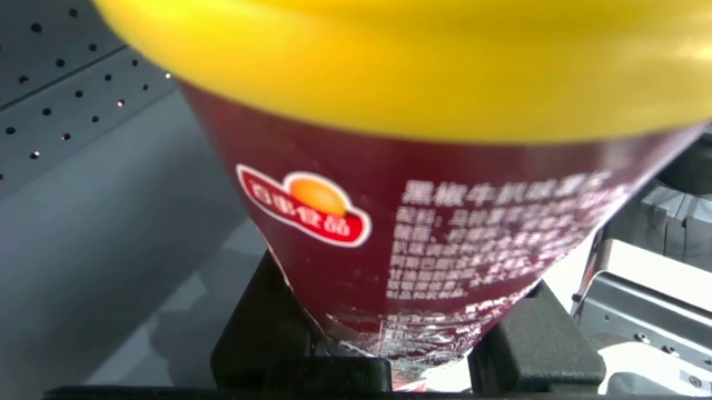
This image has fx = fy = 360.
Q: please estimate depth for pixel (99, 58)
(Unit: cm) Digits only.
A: 27.0
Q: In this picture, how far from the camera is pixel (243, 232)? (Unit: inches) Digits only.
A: 9.8
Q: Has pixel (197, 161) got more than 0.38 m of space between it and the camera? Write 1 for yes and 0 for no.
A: 0
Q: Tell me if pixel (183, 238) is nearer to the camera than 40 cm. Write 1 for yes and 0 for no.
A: 1
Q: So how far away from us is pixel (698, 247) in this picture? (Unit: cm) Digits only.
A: 40.9
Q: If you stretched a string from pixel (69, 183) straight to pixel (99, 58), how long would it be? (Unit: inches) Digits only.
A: 3.8
